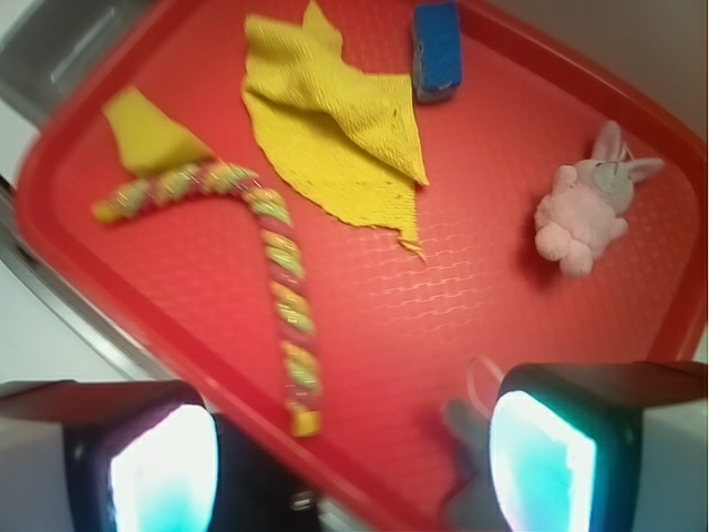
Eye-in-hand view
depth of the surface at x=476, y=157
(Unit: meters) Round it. 0.22 m
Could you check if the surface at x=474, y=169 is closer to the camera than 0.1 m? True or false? false
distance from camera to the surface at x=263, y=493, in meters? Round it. 0.18 m
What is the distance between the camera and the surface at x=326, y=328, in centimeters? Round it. 21 cm
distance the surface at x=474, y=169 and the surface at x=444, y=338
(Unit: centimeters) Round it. 11 cm
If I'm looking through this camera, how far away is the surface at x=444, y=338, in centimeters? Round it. 20 cm
